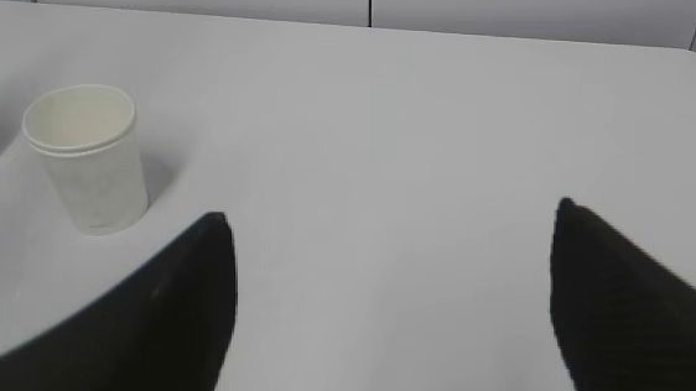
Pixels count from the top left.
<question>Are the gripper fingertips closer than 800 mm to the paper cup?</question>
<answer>Yes.</answer>
